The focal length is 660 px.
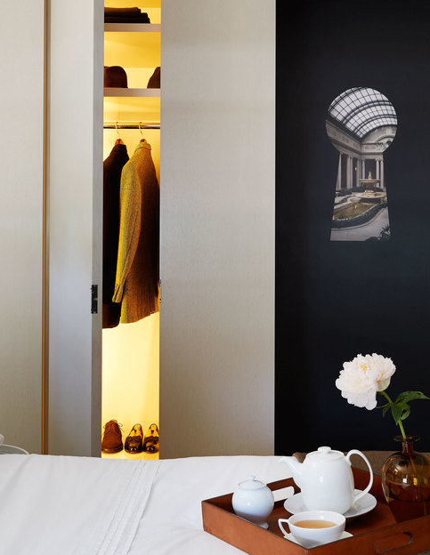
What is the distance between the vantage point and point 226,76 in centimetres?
280

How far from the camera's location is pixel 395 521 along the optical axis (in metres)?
1.22

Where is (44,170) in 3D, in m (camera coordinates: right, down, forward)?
(-0.72, -0.45, 2.79)

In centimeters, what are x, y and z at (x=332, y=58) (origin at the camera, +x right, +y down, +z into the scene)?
(64, -119, 349)

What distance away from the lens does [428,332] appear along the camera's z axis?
3.55 m

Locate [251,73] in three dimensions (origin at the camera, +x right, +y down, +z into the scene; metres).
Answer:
(0.16, -0.88, 2.80)

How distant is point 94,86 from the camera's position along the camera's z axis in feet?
7.27

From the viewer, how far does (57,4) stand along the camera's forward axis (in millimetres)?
2583

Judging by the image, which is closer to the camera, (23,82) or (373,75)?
(23,82)

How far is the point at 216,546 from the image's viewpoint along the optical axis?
1196mm

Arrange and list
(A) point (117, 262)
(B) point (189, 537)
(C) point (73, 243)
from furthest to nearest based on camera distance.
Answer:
(A) point (117, 262)
(C) point (73, 243)
(B) point (189, 537)

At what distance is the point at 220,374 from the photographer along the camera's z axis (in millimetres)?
2874

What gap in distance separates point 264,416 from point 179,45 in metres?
1.64

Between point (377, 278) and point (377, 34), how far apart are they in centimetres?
133

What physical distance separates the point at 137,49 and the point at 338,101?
111 centimetres

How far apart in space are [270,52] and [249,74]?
0.43 ft

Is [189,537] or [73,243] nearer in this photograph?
[189,537]

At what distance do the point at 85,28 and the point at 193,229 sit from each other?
937 millimetres

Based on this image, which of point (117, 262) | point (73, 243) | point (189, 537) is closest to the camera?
point (189, 537)

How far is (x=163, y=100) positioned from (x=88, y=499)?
1850 millimetres

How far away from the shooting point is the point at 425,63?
3.47 meters

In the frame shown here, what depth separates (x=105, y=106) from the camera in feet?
11.1
